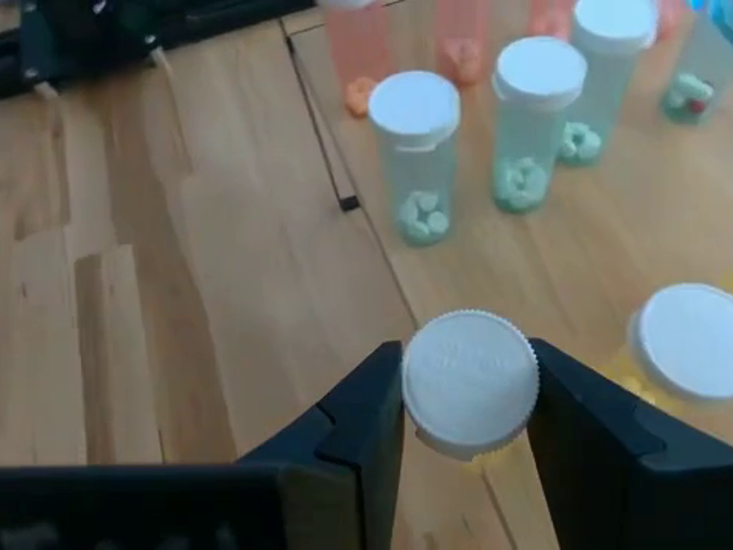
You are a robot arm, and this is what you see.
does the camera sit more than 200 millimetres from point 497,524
Yep
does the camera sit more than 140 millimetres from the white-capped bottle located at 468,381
Nope
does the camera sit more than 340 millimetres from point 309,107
Yep
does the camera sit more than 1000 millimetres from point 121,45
Nope
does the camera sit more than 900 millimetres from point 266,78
Nope
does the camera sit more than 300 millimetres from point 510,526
Nope
